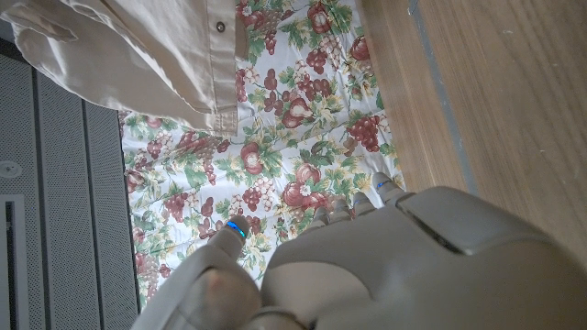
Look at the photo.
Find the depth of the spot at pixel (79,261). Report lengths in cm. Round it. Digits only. 84
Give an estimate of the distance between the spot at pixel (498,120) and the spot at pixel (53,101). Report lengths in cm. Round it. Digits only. 169
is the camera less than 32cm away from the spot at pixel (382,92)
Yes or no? No.
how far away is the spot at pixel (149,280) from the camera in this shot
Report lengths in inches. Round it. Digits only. 25
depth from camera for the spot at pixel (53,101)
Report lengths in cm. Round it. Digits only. 105
